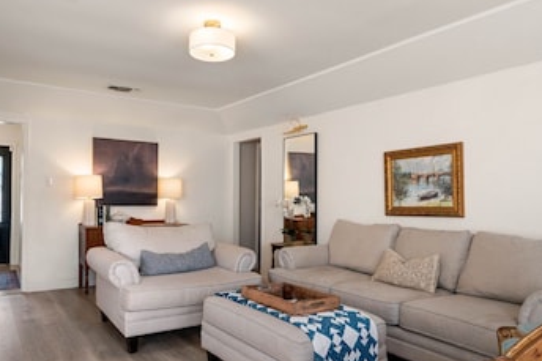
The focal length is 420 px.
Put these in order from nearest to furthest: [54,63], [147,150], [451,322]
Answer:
[451,322] < [54,63] < [147,150]

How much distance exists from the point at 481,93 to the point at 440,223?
112cm

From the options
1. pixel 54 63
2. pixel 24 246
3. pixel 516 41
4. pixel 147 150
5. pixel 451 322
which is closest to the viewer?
pixel 451 322

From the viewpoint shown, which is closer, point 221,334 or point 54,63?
point 221,334

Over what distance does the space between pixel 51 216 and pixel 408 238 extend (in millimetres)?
4160

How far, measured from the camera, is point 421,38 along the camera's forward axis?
3.45 meters

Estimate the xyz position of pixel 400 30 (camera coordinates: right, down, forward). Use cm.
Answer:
(95, -111, 335)

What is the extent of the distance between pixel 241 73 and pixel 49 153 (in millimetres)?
2661

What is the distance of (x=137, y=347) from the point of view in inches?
120

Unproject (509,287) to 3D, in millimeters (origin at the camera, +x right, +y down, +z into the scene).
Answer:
(1560, 720, 2902)

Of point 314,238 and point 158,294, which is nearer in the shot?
point 158,294

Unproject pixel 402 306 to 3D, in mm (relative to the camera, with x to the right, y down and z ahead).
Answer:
(877, 864, 2898)

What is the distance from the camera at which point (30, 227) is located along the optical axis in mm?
4880

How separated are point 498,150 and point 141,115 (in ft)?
13.6

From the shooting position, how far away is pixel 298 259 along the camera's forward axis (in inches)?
162

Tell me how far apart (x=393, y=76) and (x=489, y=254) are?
176 cm

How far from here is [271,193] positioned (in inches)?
223

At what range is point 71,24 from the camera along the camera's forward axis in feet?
10.1

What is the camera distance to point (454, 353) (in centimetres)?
261

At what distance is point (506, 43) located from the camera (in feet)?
10.6

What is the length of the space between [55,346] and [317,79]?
136 inches

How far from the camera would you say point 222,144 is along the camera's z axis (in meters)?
6.65

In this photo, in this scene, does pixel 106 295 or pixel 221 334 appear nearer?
pixel 221 334
